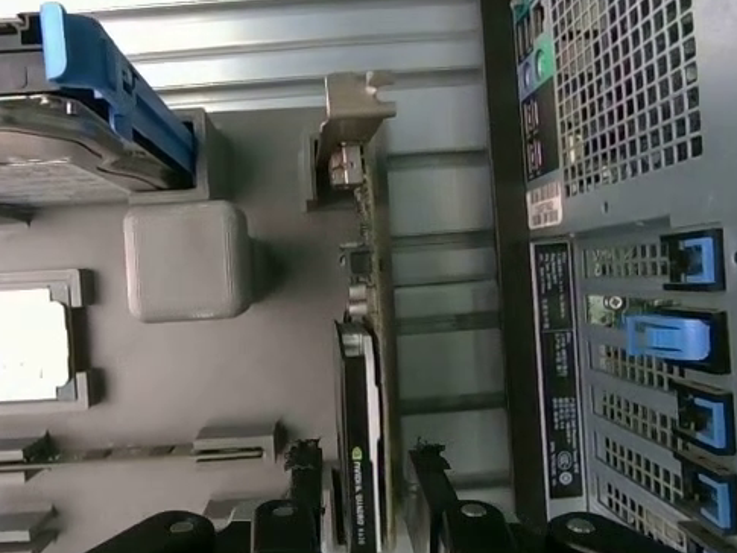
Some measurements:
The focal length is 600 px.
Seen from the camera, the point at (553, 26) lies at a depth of 24 centimeters.
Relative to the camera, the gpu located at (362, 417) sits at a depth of 21 centimeters.
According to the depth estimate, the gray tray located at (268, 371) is 28 centimeters from the camera.
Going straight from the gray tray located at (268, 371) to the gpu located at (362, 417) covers 9 centimeters.
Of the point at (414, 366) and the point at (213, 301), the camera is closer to the point at (213, 301).
